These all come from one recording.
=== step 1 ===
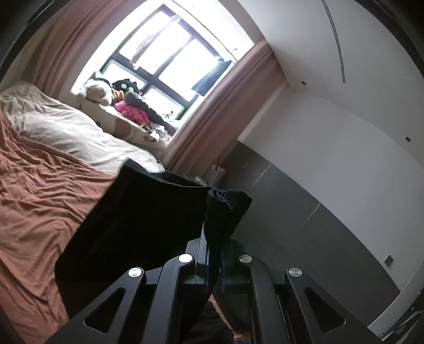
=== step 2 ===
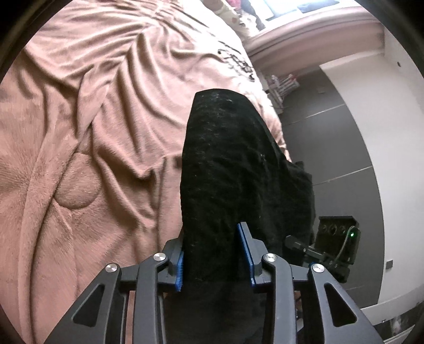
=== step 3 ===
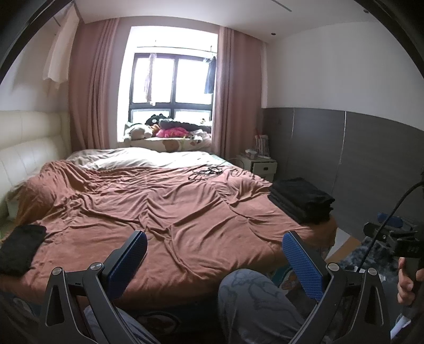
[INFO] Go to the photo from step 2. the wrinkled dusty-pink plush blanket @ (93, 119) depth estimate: 13 cm
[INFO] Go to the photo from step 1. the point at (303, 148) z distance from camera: 156 cm
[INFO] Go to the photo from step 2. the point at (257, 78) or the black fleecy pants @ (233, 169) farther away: the point at (257, 78)
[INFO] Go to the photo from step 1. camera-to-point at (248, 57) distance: 135 cm
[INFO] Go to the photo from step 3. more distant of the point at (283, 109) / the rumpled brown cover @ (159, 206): the point at (283, 109)
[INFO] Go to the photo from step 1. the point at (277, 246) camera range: 144 cm
